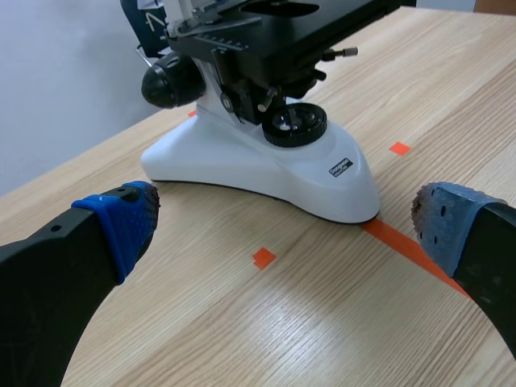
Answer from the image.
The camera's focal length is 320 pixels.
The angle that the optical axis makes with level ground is 43°.
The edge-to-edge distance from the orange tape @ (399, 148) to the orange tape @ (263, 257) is 196mm.
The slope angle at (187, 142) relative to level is 17°.
